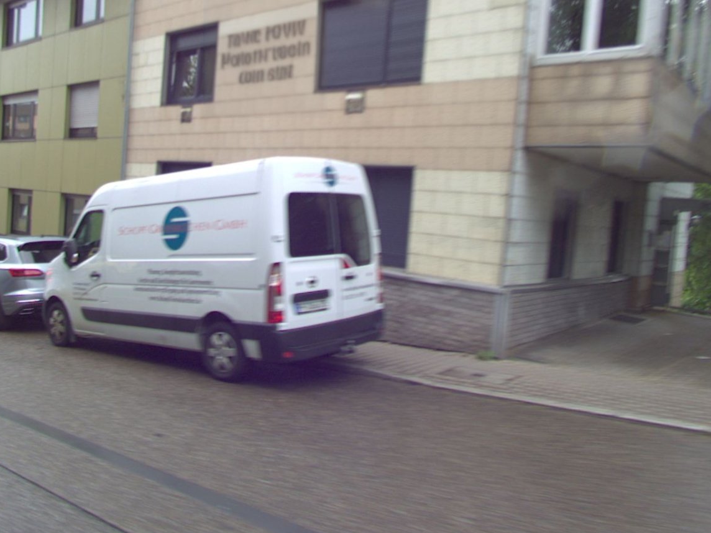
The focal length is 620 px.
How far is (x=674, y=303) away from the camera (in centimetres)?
1377

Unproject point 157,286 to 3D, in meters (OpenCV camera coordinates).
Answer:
(-2.42, 0.24, 7.39)

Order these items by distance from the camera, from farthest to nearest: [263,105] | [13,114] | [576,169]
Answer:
[13,114] → [263,105] → [576,169]

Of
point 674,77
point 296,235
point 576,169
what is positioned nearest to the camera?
point 296,235

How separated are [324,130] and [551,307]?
4.37 meters

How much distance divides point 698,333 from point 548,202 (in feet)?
14.2

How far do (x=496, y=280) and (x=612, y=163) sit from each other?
325 cm

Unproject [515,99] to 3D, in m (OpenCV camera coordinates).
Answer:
(2.05, -2.10, 8.21)

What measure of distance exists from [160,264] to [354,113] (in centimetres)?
409

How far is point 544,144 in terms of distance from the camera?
822 cm

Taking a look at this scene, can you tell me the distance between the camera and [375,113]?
31.0 ft

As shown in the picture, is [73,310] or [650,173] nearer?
[73,310]

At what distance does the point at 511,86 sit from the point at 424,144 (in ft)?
4.63

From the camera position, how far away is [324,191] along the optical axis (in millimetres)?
6819

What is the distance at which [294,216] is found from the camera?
642cm

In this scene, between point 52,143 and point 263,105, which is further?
point 52,143

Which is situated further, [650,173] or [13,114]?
[13,114]

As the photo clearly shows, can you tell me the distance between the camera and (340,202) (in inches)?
273

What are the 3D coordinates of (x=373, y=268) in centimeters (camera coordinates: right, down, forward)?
(21, 2, 759)

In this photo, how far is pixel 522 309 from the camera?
8706mm

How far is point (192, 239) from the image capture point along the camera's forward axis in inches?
277

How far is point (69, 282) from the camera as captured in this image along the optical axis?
8.63 meters

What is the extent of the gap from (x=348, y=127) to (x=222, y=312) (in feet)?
13.8
